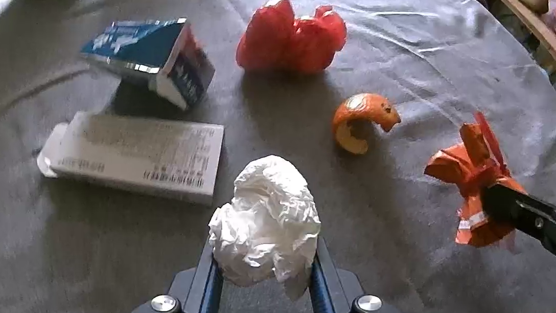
In this photo, the way the crumpled white tissue must go, left or right, to reach the orange wrapper is right.
Moving the orange wrapper over to the flat white box at (140, 156) requires a horizontal shift in the frame to the left.
Moving the red plastic bag at (293, 39) over to the flat white box at (140, 156) requires a horizontal shift in the frame to the left.
